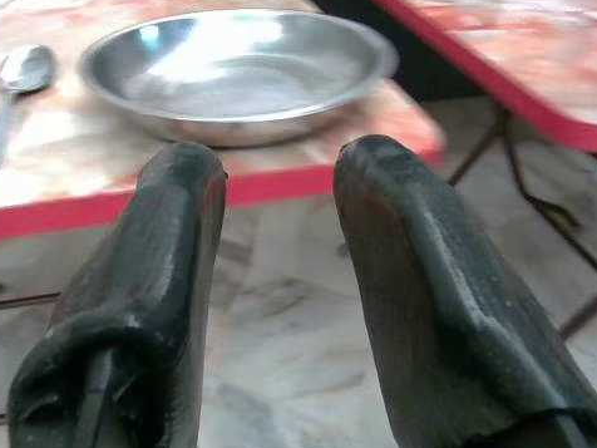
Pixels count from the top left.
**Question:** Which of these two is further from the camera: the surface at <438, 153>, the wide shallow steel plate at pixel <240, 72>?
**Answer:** The wide shallow steel plate at pixel <240, 72>

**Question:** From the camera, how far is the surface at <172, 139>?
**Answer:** Approximately 26.1 centimetres

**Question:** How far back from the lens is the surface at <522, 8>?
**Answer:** Approximately 43.6 centimetres

